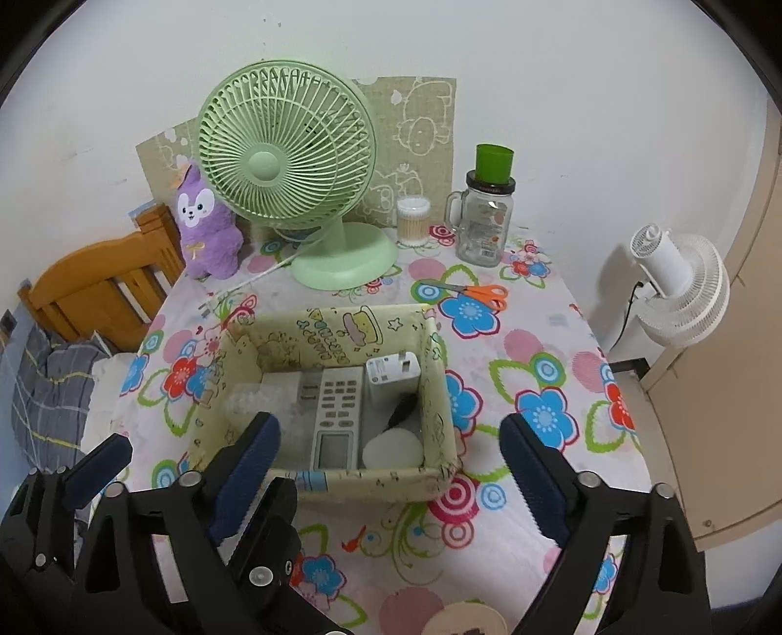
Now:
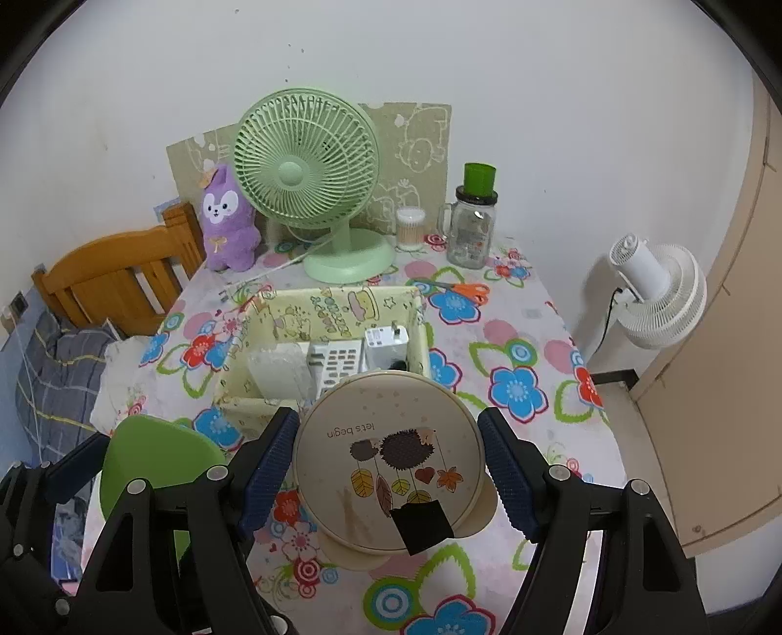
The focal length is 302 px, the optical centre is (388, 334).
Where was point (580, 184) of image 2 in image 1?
[598, 169]
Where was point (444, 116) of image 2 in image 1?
[447, 91]
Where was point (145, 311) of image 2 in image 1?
[132, 322]
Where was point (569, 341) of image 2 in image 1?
[598, 351]
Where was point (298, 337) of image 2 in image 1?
[287, 365]
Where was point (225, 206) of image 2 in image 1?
[200, 207]
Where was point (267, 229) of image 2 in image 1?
[252, 227]
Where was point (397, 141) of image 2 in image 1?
[395, 121]
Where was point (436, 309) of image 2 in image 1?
[448, 319]
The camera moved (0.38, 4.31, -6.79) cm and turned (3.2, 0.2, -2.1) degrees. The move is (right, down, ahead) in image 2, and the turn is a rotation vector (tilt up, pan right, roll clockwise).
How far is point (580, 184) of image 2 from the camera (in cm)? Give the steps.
In image 1: (598, 169)
Lens distortion: too large to triangulate
Depth ≈ 52.4 cm
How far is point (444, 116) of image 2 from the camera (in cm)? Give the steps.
In image 1: (447, 91)
Lens distortion: too large to triangulate
Depth ≈ 44.7 cm
